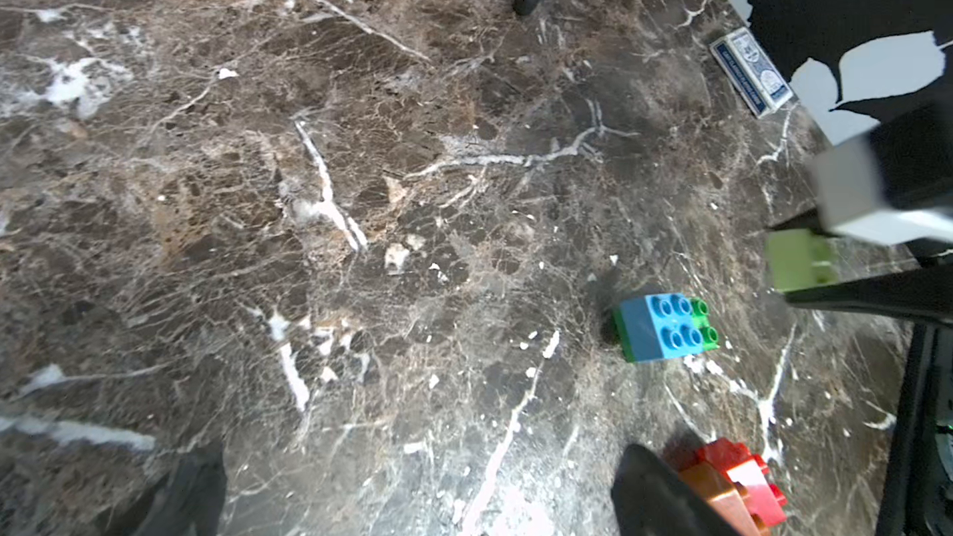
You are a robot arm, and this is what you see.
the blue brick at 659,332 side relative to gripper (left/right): Right.
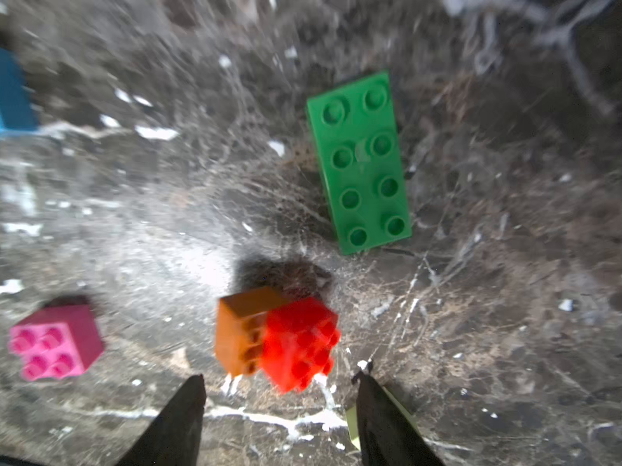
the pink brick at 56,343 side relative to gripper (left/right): Left.
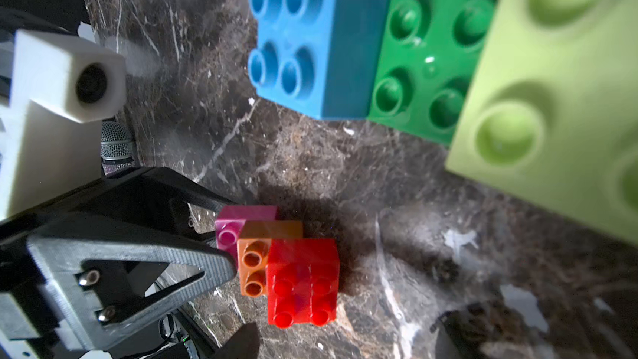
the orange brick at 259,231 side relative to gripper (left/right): Left.
